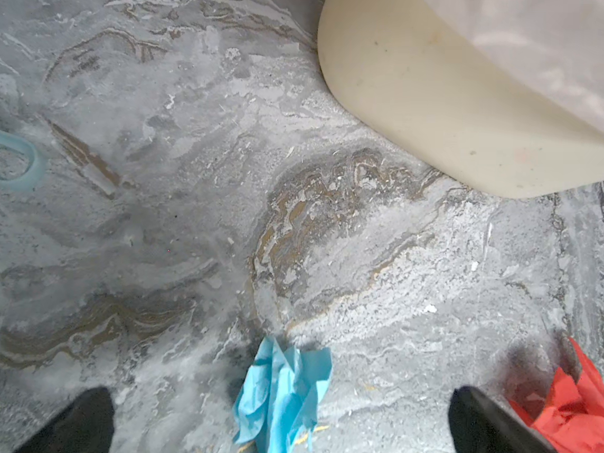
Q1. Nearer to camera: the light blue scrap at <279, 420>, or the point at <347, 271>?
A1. the light blue scrap at <279, 420>

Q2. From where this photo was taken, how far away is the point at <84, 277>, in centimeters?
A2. 17.1 centimeters

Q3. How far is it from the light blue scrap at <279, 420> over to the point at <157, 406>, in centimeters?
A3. 5.9 centimeters

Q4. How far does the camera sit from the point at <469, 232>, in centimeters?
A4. 23.2 centimeters

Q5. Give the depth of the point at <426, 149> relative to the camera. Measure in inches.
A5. 8.4 inches

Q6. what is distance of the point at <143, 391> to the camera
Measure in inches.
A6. 6.7 inches

